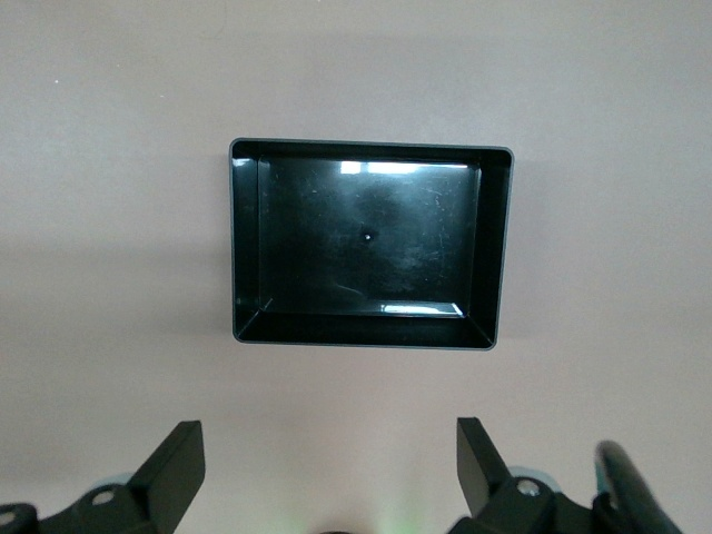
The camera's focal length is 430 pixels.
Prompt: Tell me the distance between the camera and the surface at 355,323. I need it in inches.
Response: The depth is 23.4 inches.

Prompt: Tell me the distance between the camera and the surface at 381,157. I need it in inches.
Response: The depth is 22.6 inches.

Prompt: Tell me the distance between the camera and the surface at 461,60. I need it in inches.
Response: The depth is 22.0 inches.

